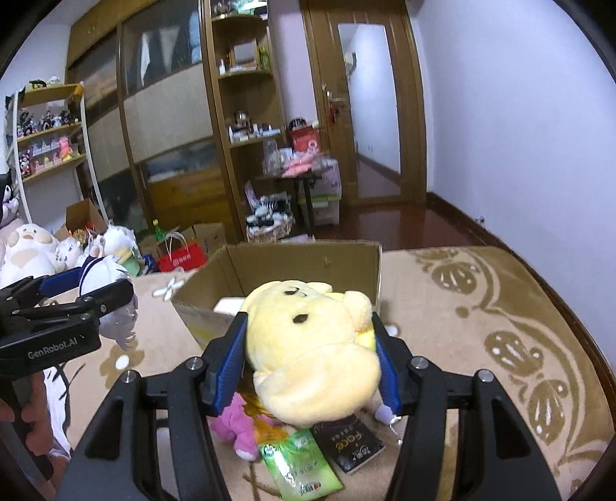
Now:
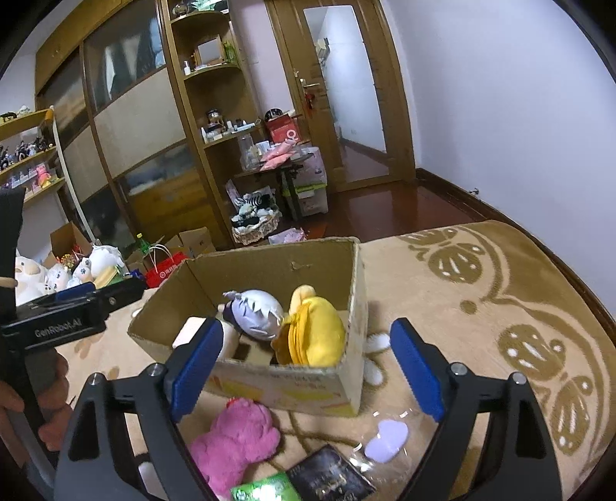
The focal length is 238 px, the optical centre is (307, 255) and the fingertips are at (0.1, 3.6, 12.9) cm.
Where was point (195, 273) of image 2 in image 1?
[232, 259]
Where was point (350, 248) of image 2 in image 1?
[375, 252]
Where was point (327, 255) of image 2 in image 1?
[356, 255]
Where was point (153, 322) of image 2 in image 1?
[192, 295]
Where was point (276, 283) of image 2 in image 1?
[306, 274]
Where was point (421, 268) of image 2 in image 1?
[425, 278]
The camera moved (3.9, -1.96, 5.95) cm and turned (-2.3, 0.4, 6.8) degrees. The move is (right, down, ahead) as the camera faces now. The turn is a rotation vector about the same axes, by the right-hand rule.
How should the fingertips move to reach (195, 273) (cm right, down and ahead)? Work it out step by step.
In image 1: (232, 259)
Lens distortion: too large to triangulate
Depth by eye ≈ 32.4 cm
Right of the camera ≈ -16.6 cm
Down from the camera ≈ 2.6 cm
From the fingertips = (right, down, depth) - fingertips = (-16.6, 2.6, 32.4) - (0.1, 3.6, 12.9) = (-16.7, -1.0, 19.5) cm
If I closed now, would that point be between the fingertips? no
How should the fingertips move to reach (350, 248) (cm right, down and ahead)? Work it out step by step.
In image 1: (375, 252)
Lens distortion: small
Without the rotation = (375, 252) rotated by (2.3, -0.4, -6.8) degrees = (372, 235)
Parallax in x = 372 - 350 = 22 px
Pixels from centre = 372 - 307 = 65 px
Depth = (focal length * move right - pixels from centre * move ahead) / parallax = (238 * 3.9 - 65 * 5.95) / 22 = (928.2 - 386.75) / 22 = 541.45 / 22 = 24.6 cm
Right of the camera = (x - centre x) * depth / focal length = (350 - 307) * 24.6 / 238 = 4.4 cm
Down from the camera = (y - centre y) * depth / focal length = (248 - 255) * 24.6 / 238 = -0.7 cm
From the fingertips = (right, down, depth) - fingertips = (4.4, -0.7, 24.6) - (0.1, 3.6, 12.9) = (4.3, -4.3, 11.7) cm
If I closed now, would that point be between the fingertips? no
